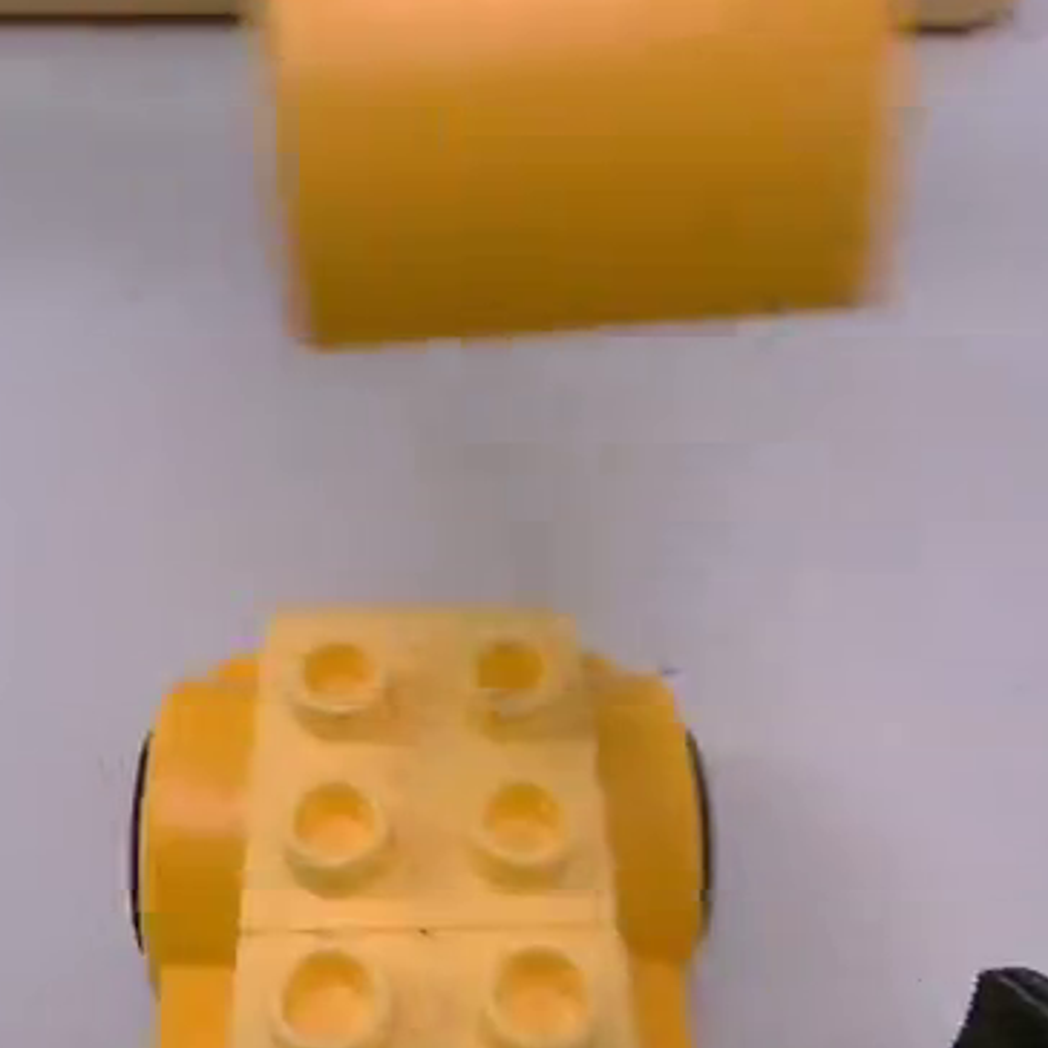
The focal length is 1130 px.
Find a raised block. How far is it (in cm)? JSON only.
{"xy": [585, 125], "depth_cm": 6.0}
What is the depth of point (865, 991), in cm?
13.4
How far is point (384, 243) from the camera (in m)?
0.06
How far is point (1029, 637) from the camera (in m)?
0.17
